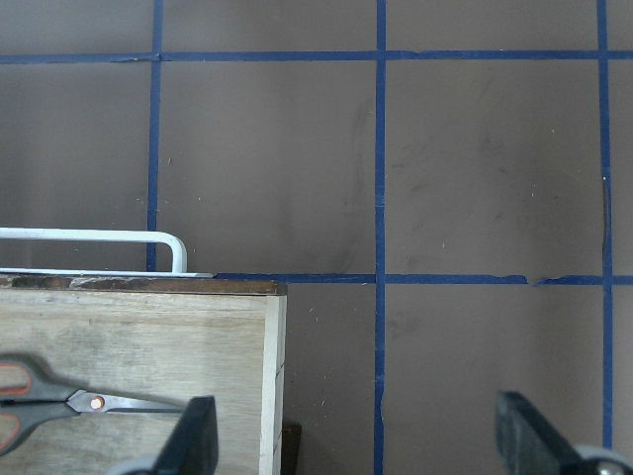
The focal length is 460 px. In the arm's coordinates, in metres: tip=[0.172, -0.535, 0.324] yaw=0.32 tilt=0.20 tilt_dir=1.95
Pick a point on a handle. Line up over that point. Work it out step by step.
Handle: pixel (181, 257)
Where the gripper would land: (337, 322)
Error right in the picture: about -0.117 m
Error up in the picture: about 0.063 m
Picture right, in the arm's axes = (cos(yaw), sin(yaw)) = (cos(0.32), sin(0.32)) = (0.949, 0.315)
Picture up, in the arm's axes = (-sin(yaw), cos(yaw)) = (-0.315, 0.949)
Move = error right * picture right + error up * picture up = -0.117 * (0.949, 0.315) + 0.063 * (-0.315, 0.949) = (-0.131, 0.023) m
Goal = tip + move = (0.172, -0.535) + (-0.131, 0.023) = (0.041, -0.512) m
Distance to move = sqrt((-0.131)^2 + 0.023^2) = 0.133 m
Lined up already (within 0.02 m)? 0.133 >= 0.02, so no
